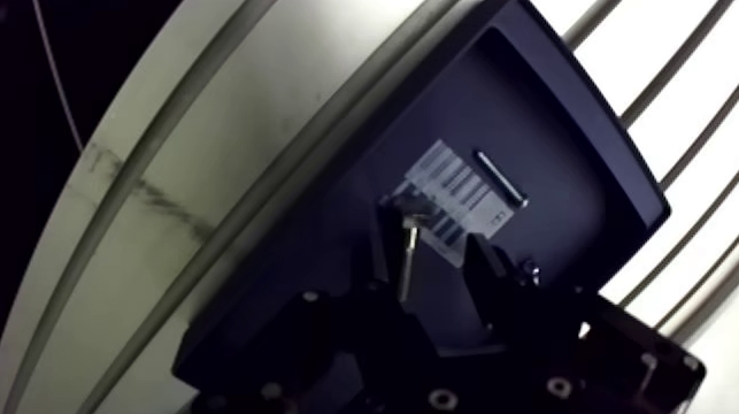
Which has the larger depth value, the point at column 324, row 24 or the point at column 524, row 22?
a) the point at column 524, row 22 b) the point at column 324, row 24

b) the point at column 324, row 24

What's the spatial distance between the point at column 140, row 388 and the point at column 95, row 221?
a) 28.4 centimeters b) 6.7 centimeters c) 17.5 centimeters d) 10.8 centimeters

d) 10.8 centimeters

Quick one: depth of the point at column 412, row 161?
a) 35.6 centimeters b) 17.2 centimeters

b) 17.2 centimeters

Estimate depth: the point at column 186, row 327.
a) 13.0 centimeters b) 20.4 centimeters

b) 20.4 centimeters

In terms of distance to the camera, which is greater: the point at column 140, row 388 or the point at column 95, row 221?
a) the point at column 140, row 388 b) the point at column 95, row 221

a) the point at column 140, row 388

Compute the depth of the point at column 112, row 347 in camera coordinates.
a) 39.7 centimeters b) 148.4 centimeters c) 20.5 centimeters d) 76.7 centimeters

c) 20.5 centimeters

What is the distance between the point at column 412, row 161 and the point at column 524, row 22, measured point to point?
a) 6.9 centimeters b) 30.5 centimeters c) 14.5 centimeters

a) 6.9 centimeters

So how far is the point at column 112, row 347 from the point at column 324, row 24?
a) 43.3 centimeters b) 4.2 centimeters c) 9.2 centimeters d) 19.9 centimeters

d) 19.9 centimeters

